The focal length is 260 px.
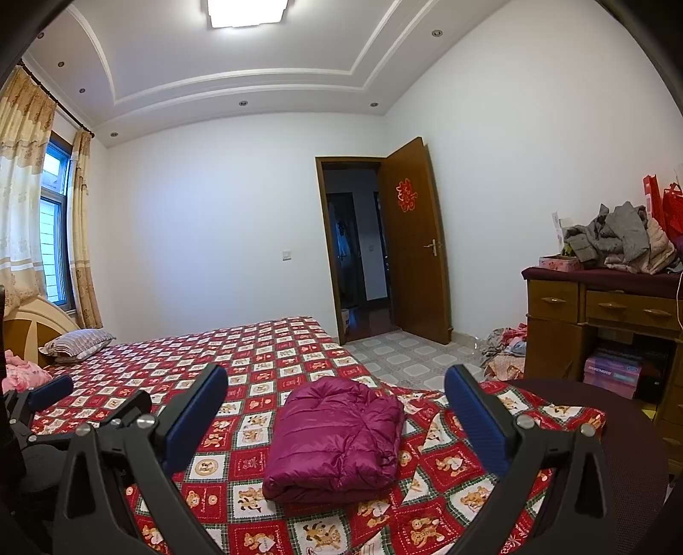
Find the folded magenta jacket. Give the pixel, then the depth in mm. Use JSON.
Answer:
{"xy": [337, 443], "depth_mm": 349}

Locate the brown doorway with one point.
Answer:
(359, 252)

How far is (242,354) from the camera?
3.575 ft

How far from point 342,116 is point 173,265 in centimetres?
248.0

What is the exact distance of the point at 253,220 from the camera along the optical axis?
7.961ft

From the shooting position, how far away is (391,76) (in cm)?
185.5

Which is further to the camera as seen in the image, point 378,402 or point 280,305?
point 280,305

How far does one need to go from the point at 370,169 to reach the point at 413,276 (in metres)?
1.403

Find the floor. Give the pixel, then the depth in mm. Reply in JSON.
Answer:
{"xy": [405, 354], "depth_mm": 2336}

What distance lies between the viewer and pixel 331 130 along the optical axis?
2.556 m

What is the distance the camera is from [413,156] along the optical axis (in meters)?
2.237

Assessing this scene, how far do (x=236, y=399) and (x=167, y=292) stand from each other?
2058 millimetres

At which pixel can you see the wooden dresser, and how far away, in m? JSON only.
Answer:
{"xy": [555, 300], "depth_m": 0.818}

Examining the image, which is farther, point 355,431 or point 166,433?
point 355,431

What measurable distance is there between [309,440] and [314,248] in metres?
2.408

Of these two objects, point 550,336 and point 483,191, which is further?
point 483,191

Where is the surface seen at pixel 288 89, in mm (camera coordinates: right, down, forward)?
(-479, -2001, 1957)

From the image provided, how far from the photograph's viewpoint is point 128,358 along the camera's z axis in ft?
3.598

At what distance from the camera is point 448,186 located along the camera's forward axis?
202.7cm

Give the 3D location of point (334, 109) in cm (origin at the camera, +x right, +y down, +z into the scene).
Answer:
(-3.3, -213.7, 248.6)

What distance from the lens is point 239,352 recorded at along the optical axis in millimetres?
1127
